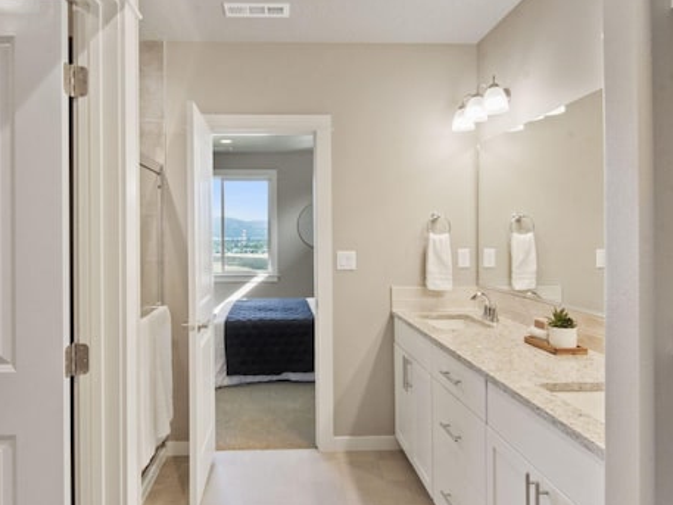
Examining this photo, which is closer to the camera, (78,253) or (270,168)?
(78,253)

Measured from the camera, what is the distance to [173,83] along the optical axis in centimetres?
301

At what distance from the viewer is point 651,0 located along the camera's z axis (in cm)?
73

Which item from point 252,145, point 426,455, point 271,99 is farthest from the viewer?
point 252,145

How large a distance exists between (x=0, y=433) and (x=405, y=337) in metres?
2.14

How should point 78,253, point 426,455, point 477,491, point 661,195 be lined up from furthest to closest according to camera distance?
point 426,455 > point 477,491 > point 78,253 > point 661,195

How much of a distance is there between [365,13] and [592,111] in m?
1.32

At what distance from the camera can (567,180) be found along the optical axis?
2348 millimetres

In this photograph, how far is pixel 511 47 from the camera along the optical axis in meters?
2.81

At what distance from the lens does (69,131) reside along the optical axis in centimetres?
129

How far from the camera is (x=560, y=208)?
2.41 meters

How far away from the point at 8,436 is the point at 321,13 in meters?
2.46

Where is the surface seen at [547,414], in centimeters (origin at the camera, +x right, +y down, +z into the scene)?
(57, 44, 141)

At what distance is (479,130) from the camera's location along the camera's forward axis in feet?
10.7

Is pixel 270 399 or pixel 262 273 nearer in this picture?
pixel 270 399

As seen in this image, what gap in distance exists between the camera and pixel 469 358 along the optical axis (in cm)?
200

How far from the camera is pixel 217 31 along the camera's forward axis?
2.89 m

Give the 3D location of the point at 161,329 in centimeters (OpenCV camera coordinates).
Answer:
(-97, 42, 269)

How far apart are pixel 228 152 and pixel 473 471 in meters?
5.80

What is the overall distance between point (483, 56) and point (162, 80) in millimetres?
2023

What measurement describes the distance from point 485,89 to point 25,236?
2734mm

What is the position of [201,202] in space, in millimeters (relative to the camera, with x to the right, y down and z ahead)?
(-715, -264, 2543)

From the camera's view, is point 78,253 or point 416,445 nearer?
point 78,253
